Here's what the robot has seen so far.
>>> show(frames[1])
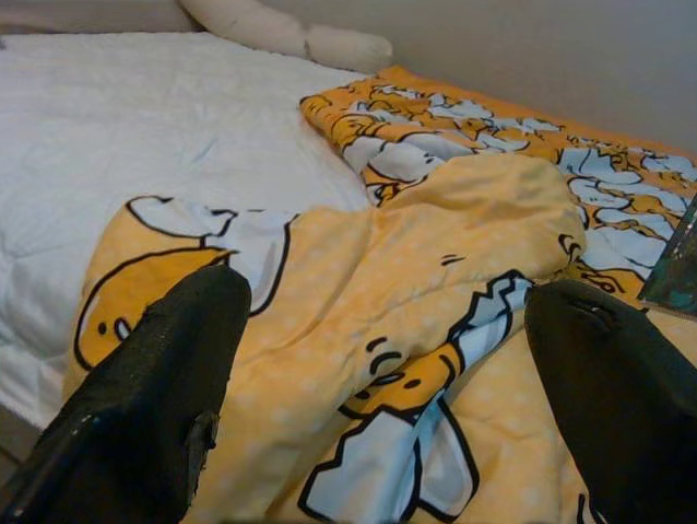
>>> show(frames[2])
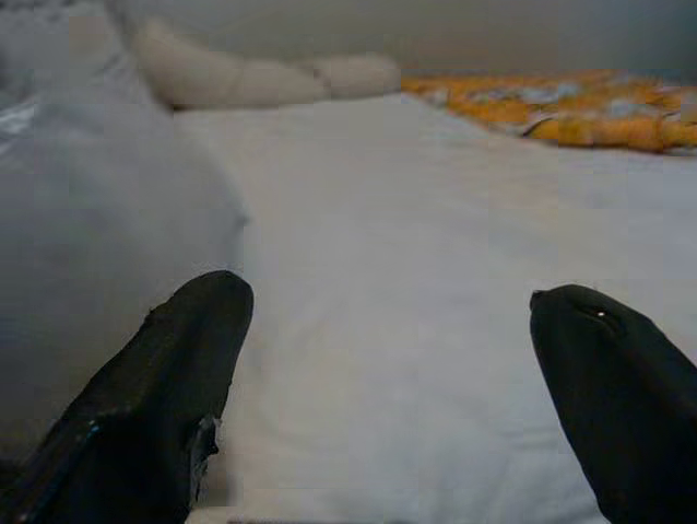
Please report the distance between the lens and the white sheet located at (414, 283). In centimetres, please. 47.6 cm, roughly.
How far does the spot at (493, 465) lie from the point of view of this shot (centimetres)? Depth: 32.3 cm.
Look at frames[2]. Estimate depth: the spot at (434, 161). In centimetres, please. Its depth is about 83.3 cm.
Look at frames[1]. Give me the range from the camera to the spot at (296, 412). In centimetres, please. 30.3 cm, roughly.
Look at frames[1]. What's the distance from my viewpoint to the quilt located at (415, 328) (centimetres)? Estimated at 35.6 cm.
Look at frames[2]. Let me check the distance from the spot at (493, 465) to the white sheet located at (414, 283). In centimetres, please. Just about 20.0 cm.
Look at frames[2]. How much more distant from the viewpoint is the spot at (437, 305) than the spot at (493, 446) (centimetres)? That's about 11.5 cm.
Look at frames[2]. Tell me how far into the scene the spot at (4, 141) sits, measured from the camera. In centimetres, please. Maybe 24.7 cm.
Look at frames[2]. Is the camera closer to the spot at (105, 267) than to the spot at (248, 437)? yep
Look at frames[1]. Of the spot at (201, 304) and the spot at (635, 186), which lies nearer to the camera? That would be the spot at (201, 304).
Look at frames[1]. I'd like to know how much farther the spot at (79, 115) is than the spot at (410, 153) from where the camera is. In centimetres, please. 11.7 cm more distance.
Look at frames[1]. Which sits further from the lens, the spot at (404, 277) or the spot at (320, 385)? The spot at (404, 277), I'd say.
